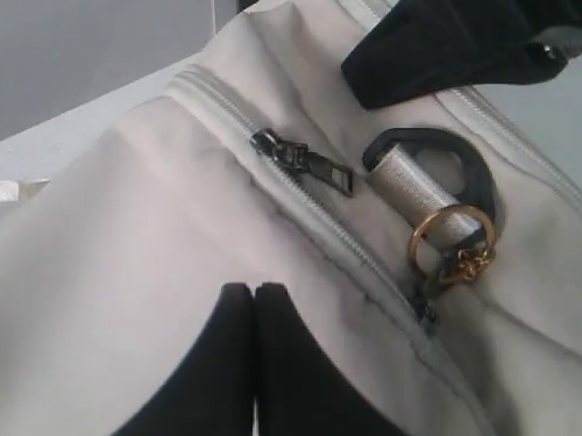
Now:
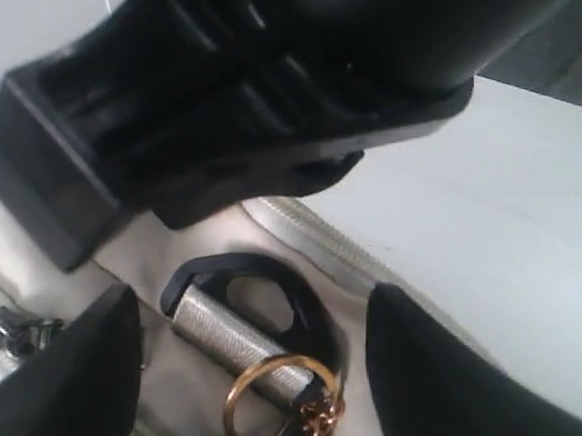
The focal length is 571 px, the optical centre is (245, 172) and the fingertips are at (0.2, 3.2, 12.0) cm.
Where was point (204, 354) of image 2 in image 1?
[391, 200]
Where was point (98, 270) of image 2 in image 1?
[317, 123]
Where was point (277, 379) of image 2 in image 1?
[448, 226]
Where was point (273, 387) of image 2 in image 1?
[443, 232]
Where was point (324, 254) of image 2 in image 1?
[500, 139]
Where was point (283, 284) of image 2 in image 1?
[462, 157]
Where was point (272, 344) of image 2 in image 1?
[451, 198]
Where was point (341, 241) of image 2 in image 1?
[519, 133]
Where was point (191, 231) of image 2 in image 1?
[384, 111]
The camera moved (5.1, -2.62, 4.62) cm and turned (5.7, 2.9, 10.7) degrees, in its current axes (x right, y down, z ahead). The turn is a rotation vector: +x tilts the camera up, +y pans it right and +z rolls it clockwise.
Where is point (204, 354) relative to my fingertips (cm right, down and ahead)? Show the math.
In image 1: (391, 200)
Lens distortion: small
Corrected for the turn = (391, 200) rotated by (-5.7, -2.9, -10.7) degrees = (370, 231)
Parallax in x = 370 - 204 = 166 px
Pixels from centre = 370 - 245 = 125 px
Depth = (focal length * move right - pixels from centre * move ahead) / parallax = (571 * 5.1 - 125 * 4.62) / 166 = (2912.1 - 577.5) / 166 = 2334.6 / 166 = 14.1 cm
Right of the camera = (x - centre x) * depth / focal length = (204 - 245) * 14.1 / 571 = -1.0 cm
Down from the camera = (y - centre y) * depth / focal length = (354 - 172) * 14.1 / 571 = 4.5 cm
Offset = (right, down, depth) - fingertips = (-1.0, 4.5, 14.1) - (0.2, 3.2, 12.0) = (-1.2, 1.3, 2.1) cm
If I closed now, would that point be between the fingertips? no
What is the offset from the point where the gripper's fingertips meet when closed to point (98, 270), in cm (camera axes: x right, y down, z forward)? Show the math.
In image 1: (317, 123)
Lens distortion: small
Corrected for the turn = (317, 123) rotated by (-5.7, -2.9, -10.7) degrees = (283, 170)
Parallax in x = 283 - 98 = 185 px
Pixels from centre = 283 - 245 = 38 px
Depth = (focal length * move right - pixels from centre * move ahead) / parallax = (571 * 5.1 - 38 * 4.62) / 185 = (2912.1 - 175.56) / 185 = 2736.54 / 185 = 14.8 cm
Right of the camera = (x - centre x) * depth / focal length = (98 - 245) * 14.8 / 571 = -3.8 cm
Down from the camera = (y - centre y) * depth / focal length = (270 - 172) * 14.8 / 571 = 2.5 cm
Offset = (right, down, depth) - fingertips = (-3.8, 2.5, 14.8) - (0.2, 3.2, 12.0) = (-4.0, -0.7, 2.8) cm
If I closed now, would that point be between the fingertips? no
